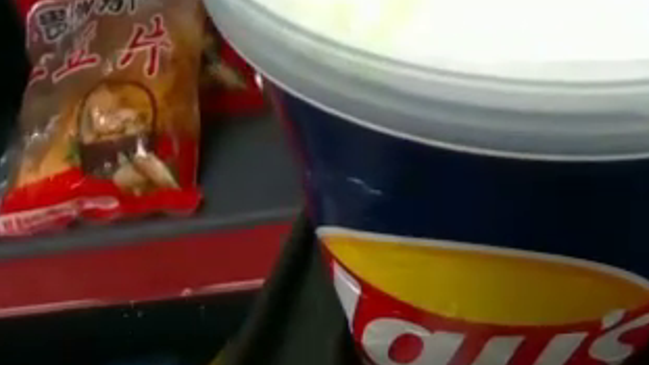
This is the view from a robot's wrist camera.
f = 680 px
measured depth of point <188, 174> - 50.7 cm
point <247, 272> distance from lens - 45.4 cm
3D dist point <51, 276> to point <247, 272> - 15.5 cm
